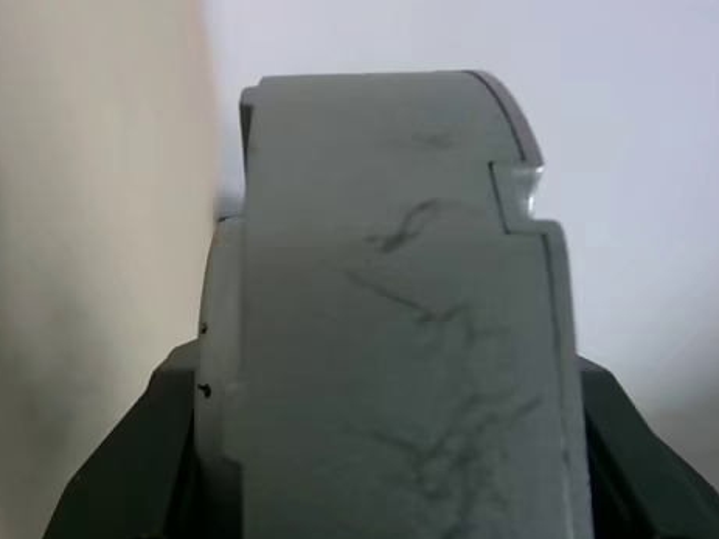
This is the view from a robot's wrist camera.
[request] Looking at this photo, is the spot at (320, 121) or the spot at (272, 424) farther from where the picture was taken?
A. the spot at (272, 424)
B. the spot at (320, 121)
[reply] B. the spot at (320, 121)
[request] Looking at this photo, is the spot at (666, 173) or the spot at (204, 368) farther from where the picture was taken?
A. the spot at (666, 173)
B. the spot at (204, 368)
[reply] A. the spot at (666, 173)
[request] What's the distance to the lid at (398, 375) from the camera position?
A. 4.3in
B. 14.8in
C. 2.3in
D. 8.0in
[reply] C. 2.3in
